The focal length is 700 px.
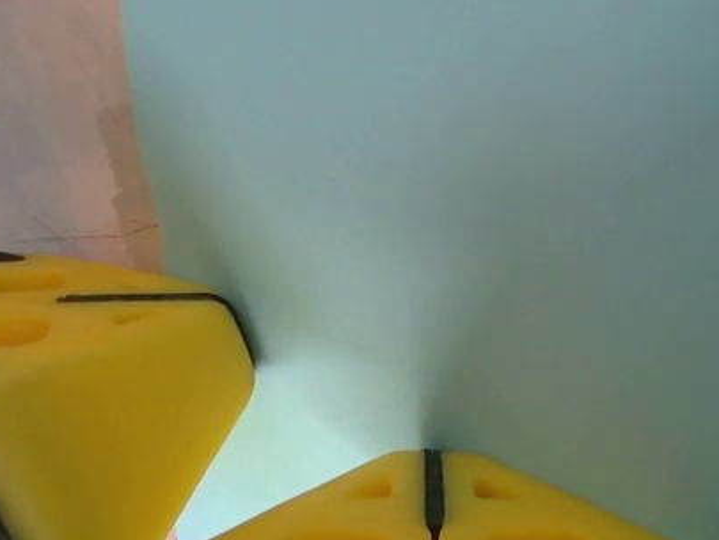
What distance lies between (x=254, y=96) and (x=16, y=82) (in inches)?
2.04

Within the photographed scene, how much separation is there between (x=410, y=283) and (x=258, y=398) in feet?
0.138

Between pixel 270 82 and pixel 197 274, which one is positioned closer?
pixel 270 82

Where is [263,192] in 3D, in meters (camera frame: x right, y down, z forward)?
(-0.012, -0.010, 0.091)

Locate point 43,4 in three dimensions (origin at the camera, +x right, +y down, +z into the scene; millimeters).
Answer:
(-45, -38, 101)

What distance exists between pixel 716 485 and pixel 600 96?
42mm

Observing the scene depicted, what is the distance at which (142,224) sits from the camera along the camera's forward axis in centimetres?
11.1

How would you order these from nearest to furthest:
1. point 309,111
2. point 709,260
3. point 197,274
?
point 709,260, point 309,111, point 197,274

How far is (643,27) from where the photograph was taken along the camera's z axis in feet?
0.180

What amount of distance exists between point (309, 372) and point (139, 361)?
25mm

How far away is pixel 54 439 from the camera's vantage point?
7.8 cm

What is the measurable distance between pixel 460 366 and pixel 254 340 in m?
0.036

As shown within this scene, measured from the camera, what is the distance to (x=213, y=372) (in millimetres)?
99

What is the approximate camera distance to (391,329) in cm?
8.8

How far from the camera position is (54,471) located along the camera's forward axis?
3.10 inches

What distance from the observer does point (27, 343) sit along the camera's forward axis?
0.083 metres

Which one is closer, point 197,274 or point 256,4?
point 256,4

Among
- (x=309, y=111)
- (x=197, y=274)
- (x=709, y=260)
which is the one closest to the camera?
(x=709, y=260)

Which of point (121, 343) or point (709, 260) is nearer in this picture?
point (709, 260)

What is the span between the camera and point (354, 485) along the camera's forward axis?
0.082m

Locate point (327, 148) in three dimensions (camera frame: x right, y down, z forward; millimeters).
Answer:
(-4, -14, 81)

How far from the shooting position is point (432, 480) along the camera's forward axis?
82 millimetres
